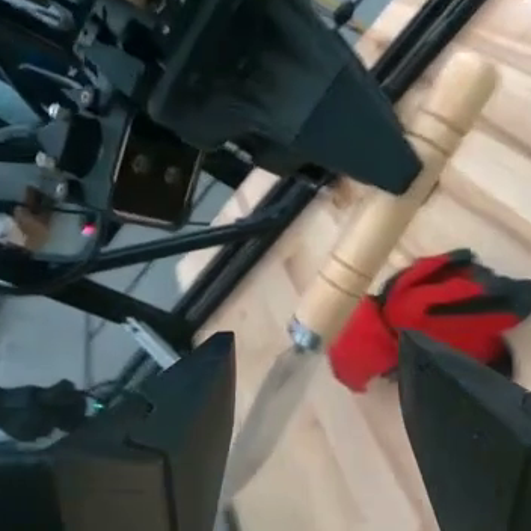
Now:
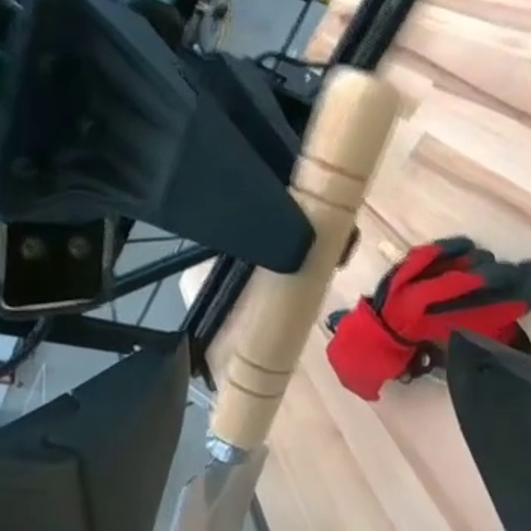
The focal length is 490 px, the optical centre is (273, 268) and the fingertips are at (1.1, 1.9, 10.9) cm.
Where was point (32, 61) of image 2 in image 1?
out of view
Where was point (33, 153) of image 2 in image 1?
[204, 72]
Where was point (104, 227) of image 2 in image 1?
[195, 162]
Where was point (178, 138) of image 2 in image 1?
[328, 78]
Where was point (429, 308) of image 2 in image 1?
[429, 309]
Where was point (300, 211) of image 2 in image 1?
[411, 149]
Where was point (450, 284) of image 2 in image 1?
[452, 289]
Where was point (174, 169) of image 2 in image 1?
[318, 102]
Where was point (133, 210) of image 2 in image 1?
[272, 130]
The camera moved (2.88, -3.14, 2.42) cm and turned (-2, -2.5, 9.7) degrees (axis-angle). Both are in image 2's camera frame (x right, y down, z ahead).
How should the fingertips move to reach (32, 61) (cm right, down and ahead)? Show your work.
In image 1: out of view, so can't triangulate
Estimated depth ≈ 10.6 cm
Right of the camera = (x - centre x) * depth / focal length = (32 - 273) * 10.6 / 490 = -5.2 cm
Down from the camera = (y - centre y) * depth / focal length = (61 - 268) * 10.6 / 490 = -4.5 cm
From the fingertips = (right, down, depth) - fingertips = (-5.2, -4.5, 10.6) - (1.1, 1.9, 10.9) = (-6.3, -6.4, -0.3) cm
Would closing now pinch that exact spot? no
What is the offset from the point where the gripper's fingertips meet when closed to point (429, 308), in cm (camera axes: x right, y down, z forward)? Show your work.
In image 1: (429, 309)
Lens distortion: small
With the camera's turn undone = (429, 309) rotated by (2, 2.5, -9.7) degrees = (456, 263)
Parallax in y = 263 - 308 = -45 px
Pixels from centre = 263 - 268 = -5 px
Depth = (focal length * move down - pixels from centre * move ahead) / parallax = (490 * (-3.14) - (-5) * 2.42) / (-45) = (-1538.6 - (-12.1)) / (-45) = -1526.5 / (-45) = 33.9 cm
Right of the camera = (x - centre x) * depth / focal length = (429 - 273) * 33.9 / 490 = 10.8 cm
Down from the camera = (y - centre y) * depth / focal length = (308 - 268) * 33.9 / 490 = 2.8 cm
From the fingertips = (right, down, depth) - fingertips = (10.8, 2.8, 33.9) - (1.1, 1.9, 10.9) = (9.7, 0.9, 23.0) cm
Would closing now pinch that exact spot? no
